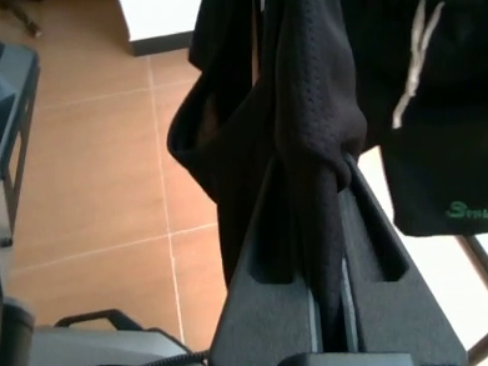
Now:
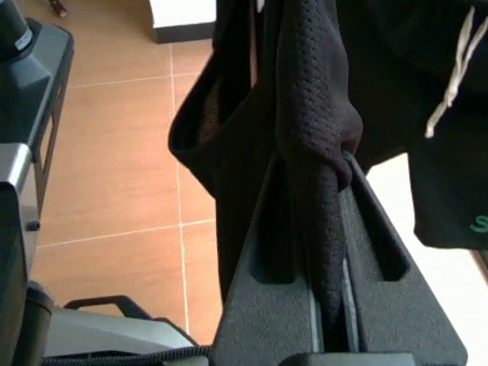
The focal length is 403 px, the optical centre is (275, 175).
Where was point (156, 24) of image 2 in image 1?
[132, 37]
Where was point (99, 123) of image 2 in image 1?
[81, 139]
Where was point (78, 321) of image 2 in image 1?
[68, 339]
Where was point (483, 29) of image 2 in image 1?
[435, 19]
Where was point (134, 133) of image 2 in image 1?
[116, 147]
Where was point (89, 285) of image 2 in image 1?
[80, 302]
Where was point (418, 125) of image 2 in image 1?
[386, 116]
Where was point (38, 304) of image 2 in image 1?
[17, 320]
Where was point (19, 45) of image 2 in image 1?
out of view
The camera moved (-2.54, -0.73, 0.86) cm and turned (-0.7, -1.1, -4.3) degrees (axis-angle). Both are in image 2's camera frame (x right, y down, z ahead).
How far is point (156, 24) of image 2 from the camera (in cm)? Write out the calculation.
In image 1: (132, 37)
Lens distortion: small
Corrected for the turn = (132, 37) rotated by (0.7, 1.1, 4.3) degrees = (151, 22)
Parallax in x = 151 - 156 = -5 px, too small to triangulate
Estimated depth ≈ 197.8 cm
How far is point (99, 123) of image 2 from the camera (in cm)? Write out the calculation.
In image 1: (81, 139)
Lens distortion: small
Corrected for the turn = (81, 139) rotated by (0.7, 1.1, 4.3) degrees = (94, 120)
Parallax in x = 94 - 99 = -5 px, too small to triangulate
Estimated depth ≈ 162.0 cm
